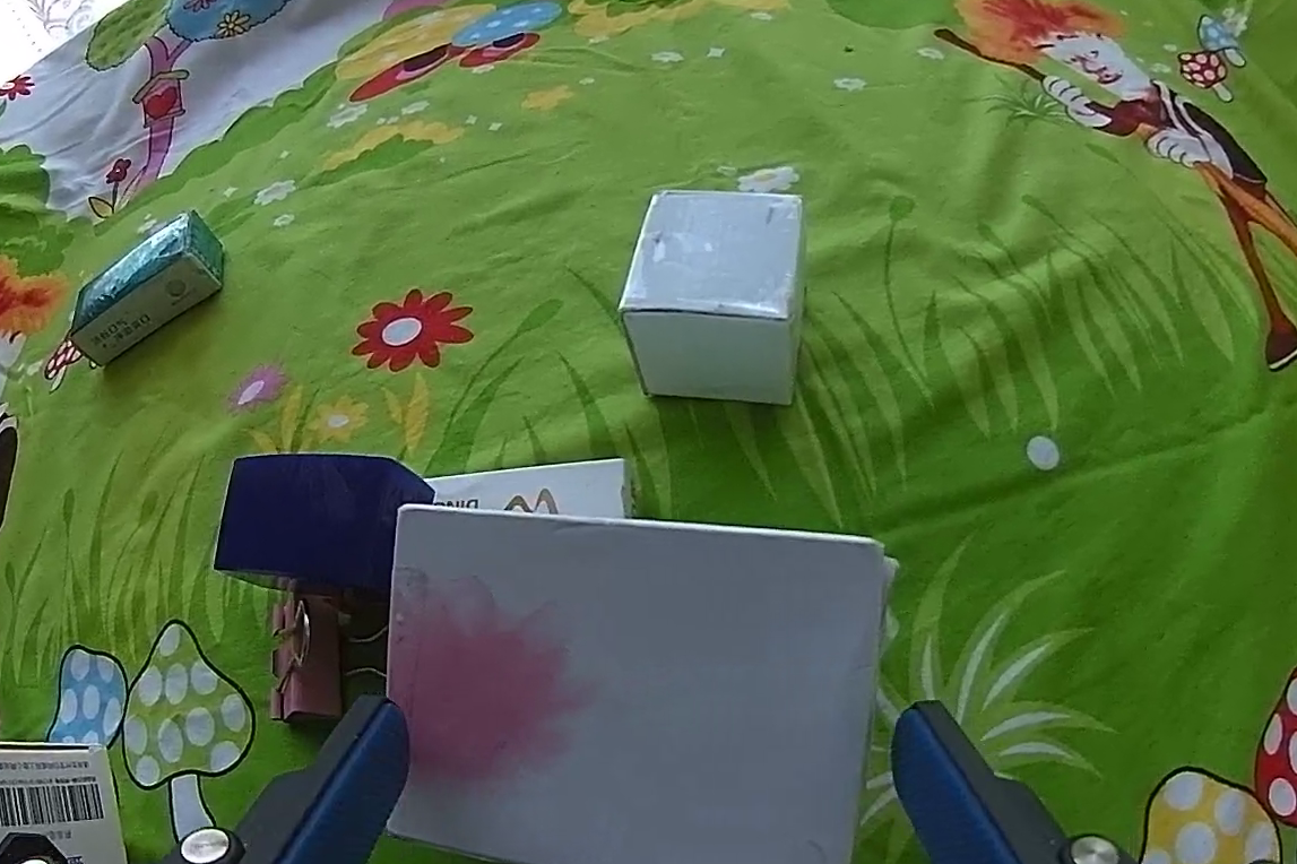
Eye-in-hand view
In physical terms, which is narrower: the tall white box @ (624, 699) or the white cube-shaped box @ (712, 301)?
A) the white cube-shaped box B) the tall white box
A
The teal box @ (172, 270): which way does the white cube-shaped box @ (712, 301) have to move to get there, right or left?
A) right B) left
B
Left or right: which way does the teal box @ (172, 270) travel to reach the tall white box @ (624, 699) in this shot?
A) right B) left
A
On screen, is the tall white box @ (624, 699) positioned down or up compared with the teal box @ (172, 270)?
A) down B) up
A
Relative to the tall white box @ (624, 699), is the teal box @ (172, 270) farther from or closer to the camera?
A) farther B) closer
A
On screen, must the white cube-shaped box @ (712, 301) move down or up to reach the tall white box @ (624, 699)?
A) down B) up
A
